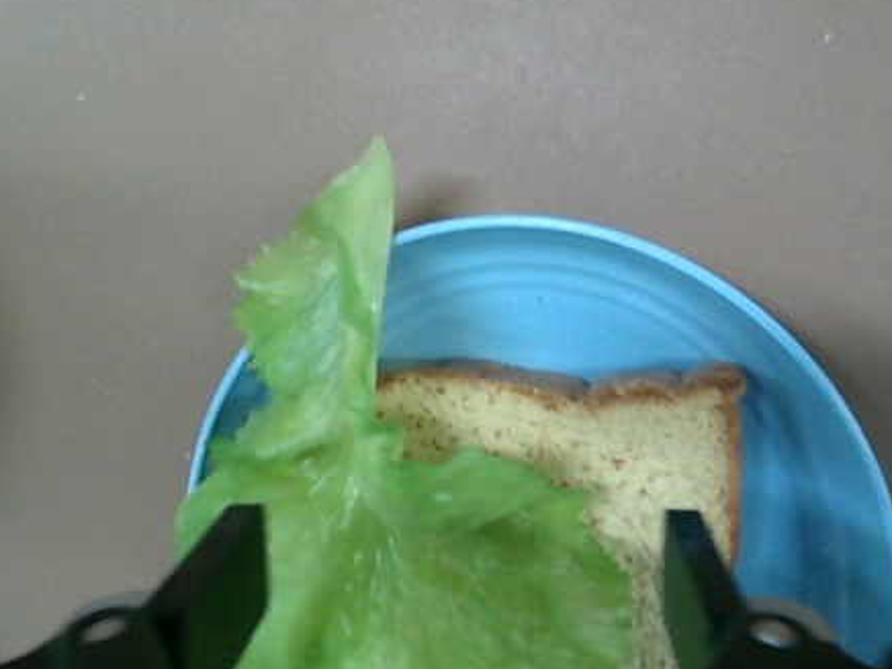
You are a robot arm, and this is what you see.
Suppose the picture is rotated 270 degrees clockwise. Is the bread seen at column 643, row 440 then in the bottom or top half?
Top
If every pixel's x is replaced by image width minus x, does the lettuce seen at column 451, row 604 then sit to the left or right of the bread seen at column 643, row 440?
Right
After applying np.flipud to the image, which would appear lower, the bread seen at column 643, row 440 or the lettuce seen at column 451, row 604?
The bread
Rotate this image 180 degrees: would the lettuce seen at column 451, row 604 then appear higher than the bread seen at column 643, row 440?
Yes
